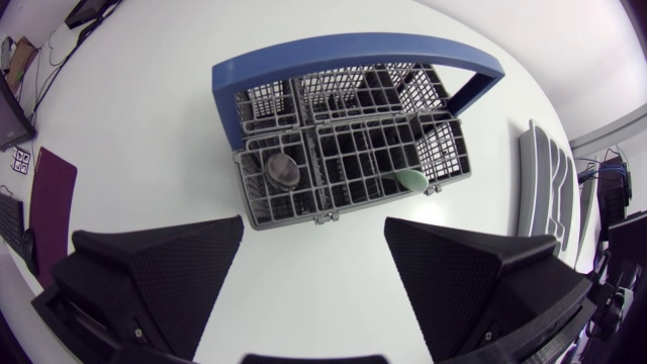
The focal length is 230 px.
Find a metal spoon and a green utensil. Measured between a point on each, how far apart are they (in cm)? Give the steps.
Metal spoon: at (281, 171), depth ≈ 16.2 cm
Green utensil: at (413, 180), depth ≈ 16.2 cm
Difference in the image plane ≈ 9.9 cm
Depth difference = 16.2 − 16.2 = 0.0 cm
Straight-line distance = √(difference in the image plane² + depth difference²) = √(9.9² + 0.0²) = 9.9 cm
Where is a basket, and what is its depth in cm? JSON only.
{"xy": [344, 152], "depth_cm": 20.0}
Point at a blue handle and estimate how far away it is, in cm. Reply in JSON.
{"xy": [354, 55], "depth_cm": 9.4}
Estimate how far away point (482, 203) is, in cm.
31.8
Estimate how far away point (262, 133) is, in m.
0.182
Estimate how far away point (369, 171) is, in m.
0.193
